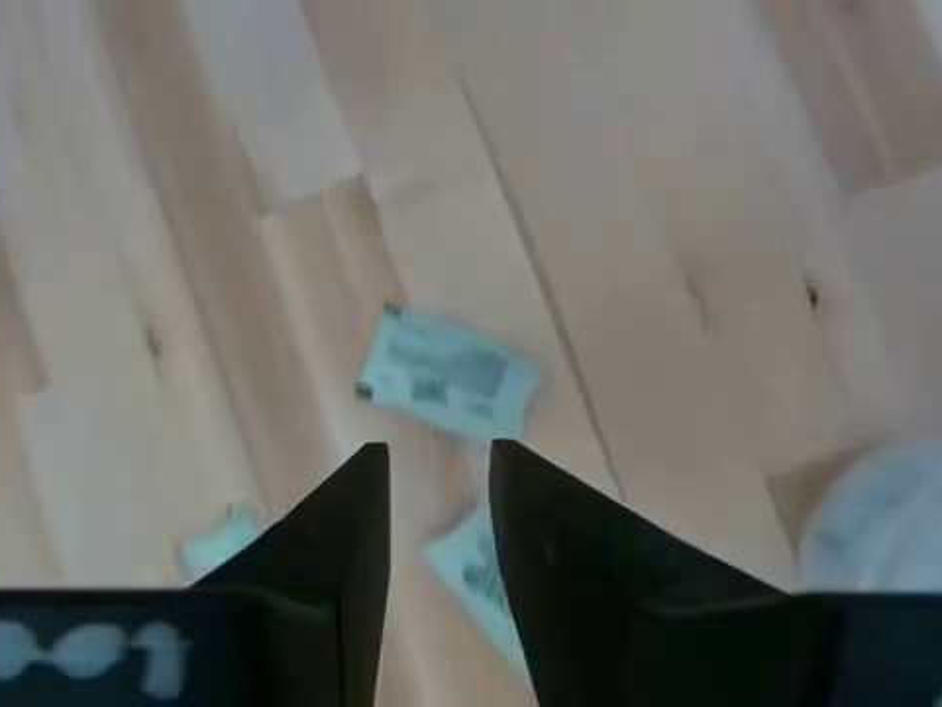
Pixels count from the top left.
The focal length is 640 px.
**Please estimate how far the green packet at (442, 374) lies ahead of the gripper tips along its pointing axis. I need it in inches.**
4.3 inches

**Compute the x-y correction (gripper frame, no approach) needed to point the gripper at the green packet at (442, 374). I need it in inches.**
right 0.3 inches, down 1.0 inches

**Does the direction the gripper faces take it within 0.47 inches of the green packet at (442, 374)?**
no

